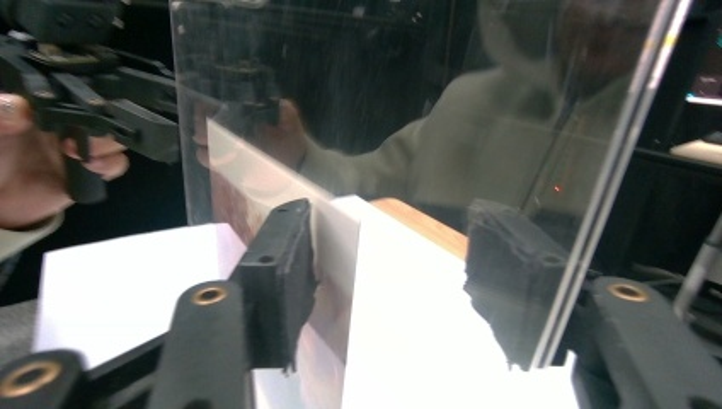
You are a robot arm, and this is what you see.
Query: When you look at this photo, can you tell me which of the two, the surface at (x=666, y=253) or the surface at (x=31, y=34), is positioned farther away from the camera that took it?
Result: The surface at (x=666, y=253)
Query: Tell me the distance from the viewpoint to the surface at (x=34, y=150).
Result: 10.5 inches
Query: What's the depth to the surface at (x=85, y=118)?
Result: 8.7 inches
